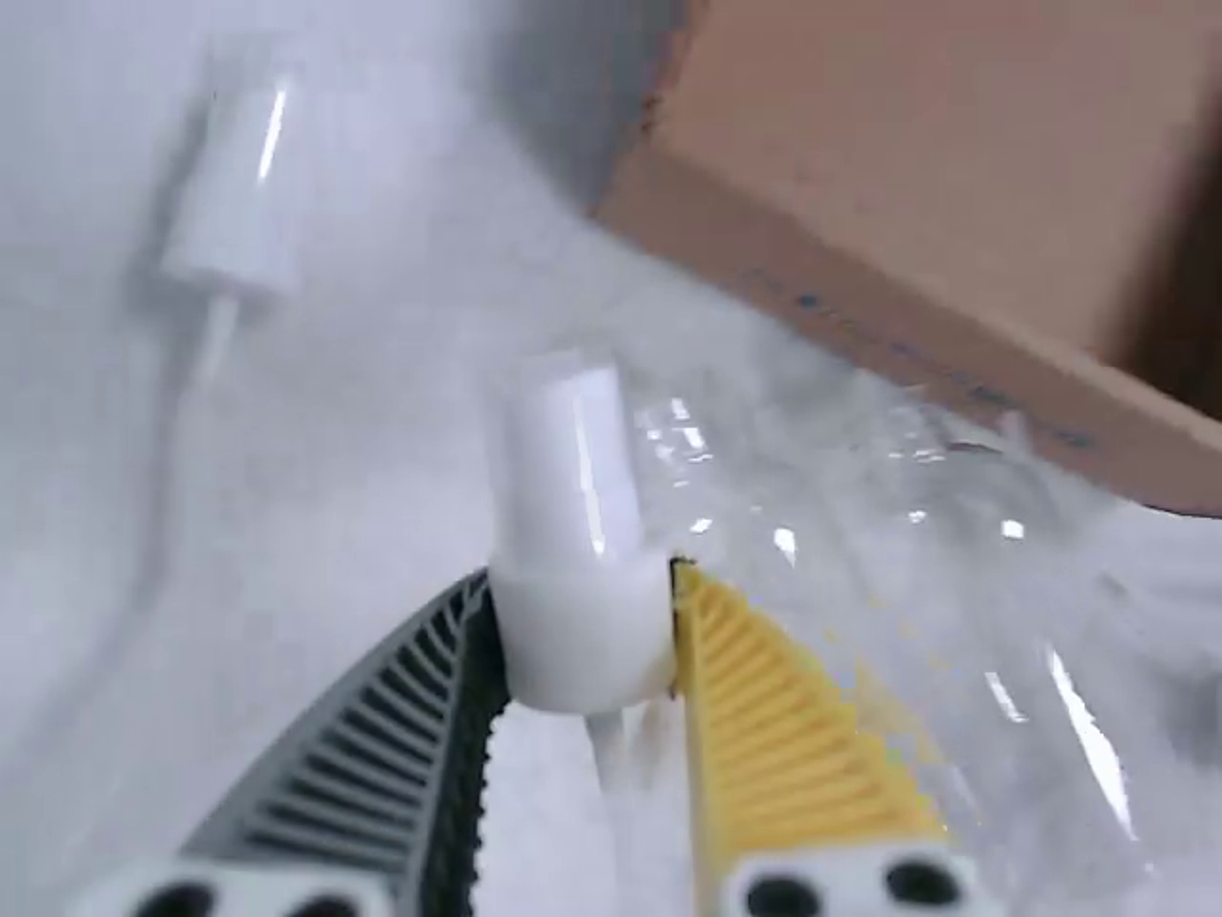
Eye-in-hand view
How long would the small translucent white cap seen at x=235, y=228 be if I held it up to a ruler in cm? Roughly is fine. 5 cm.
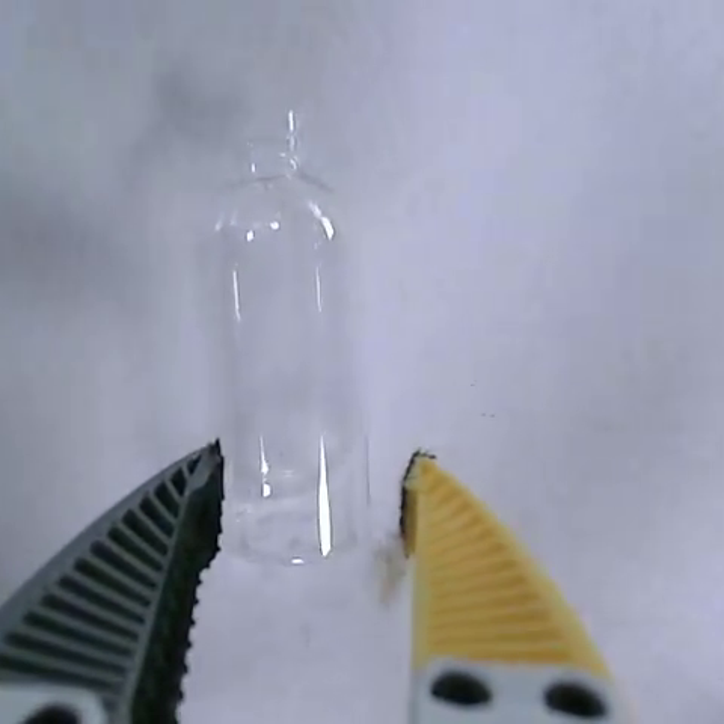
How long would the bottle be if I held it up to a ruler in cm? Roughly is fine. 13 cm.
